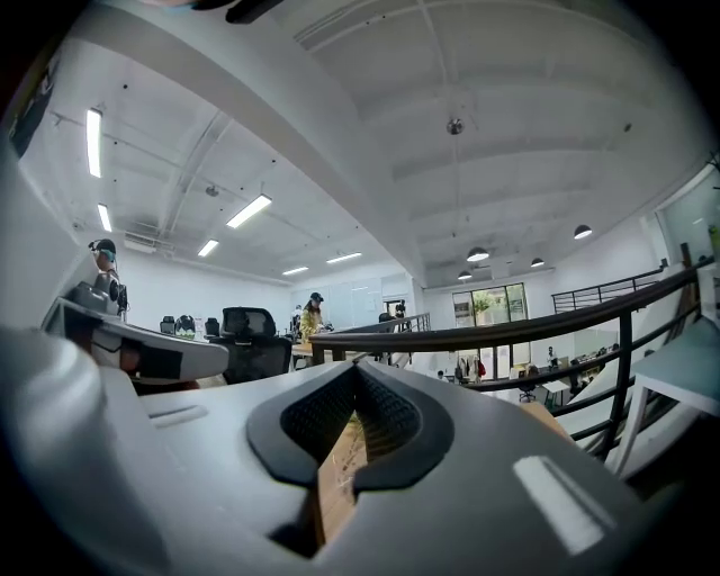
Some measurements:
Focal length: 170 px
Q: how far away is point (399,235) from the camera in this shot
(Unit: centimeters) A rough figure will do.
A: 315
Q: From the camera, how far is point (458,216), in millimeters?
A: 4373
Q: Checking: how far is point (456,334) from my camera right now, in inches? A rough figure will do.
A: 24
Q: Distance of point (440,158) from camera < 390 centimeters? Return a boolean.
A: true
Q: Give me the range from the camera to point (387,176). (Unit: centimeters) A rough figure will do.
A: 294
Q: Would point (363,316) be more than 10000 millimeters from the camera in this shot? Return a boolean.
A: false
